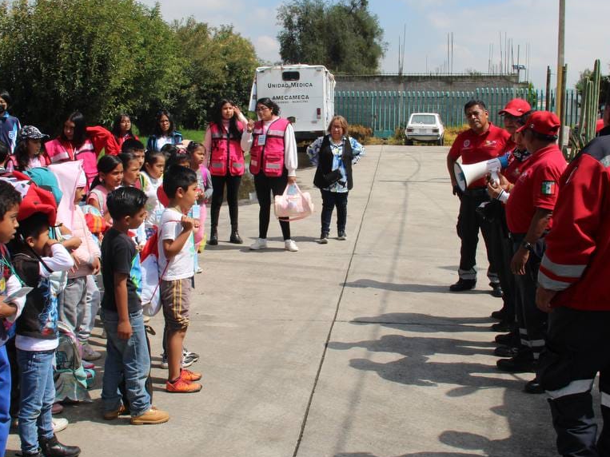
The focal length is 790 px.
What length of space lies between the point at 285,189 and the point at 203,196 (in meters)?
2.67

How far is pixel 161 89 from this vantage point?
1144 inches

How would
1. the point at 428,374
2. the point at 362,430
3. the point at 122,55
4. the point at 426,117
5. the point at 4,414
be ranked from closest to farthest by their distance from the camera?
the point at 4,414 → the point at 362,430 → the point at 428,374 → the point at 122,55 → the point at 426,117

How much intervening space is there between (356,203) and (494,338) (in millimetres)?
8200

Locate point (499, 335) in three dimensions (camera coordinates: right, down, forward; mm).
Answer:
(1564, 866, 6388)

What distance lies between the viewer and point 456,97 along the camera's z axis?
38767mm

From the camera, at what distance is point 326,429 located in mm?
4707

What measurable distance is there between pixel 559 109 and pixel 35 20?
50.9 feet

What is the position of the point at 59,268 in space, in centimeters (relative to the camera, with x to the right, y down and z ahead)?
(-128, 21, 411)

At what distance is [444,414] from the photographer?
16.3ft

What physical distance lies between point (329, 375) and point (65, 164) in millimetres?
2324

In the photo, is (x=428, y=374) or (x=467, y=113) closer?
(x=428, y=374)

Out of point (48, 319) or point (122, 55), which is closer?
point (48, 319)

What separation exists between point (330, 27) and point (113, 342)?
62328 mm

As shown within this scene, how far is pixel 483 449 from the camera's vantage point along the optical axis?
175 inches

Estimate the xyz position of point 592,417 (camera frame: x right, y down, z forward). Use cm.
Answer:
(140, 92, 386)

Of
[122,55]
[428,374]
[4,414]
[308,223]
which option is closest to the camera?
[4,414]

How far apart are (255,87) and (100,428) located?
19604mm

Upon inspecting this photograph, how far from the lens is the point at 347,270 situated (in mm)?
9121

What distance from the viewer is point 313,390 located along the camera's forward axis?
17.5 feet

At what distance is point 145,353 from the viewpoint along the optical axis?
15.5 ft

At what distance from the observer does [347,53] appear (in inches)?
2520

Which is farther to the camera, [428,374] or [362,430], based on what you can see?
[428,374]
